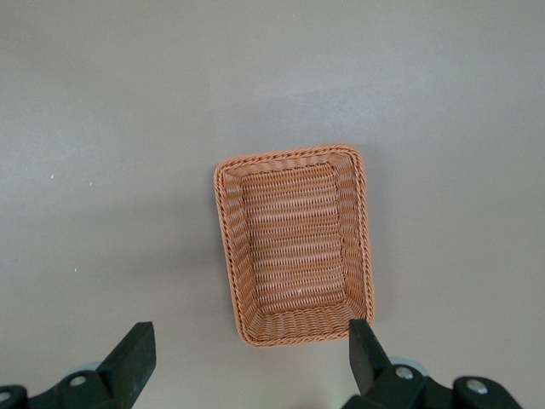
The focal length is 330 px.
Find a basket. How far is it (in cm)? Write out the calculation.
Pixel: (292, 212)
Edges: (285, 151), (311, 341)
Size in pixels = √((311 - 285)² + (341 - 151)²) = 192 px
Real size ≈ 33.7 cm
Distance from the camera = focal length × real size / size in pixels = 330 × 33.7 / 192 = 57.9 cm
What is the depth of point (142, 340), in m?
0.134
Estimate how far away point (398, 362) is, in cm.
65.3
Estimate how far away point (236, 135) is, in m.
0.581
